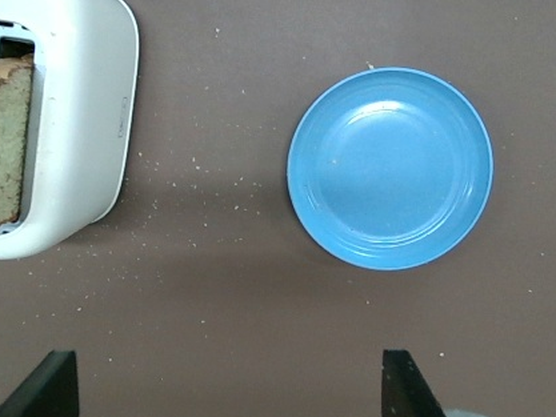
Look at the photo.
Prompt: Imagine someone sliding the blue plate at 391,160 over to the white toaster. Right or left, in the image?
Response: left

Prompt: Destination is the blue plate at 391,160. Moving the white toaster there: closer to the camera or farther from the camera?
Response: farther

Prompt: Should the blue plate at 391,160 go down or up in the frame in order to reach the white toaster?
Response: up

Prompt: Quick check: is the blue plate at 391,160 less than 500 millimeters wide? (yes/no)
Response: yes

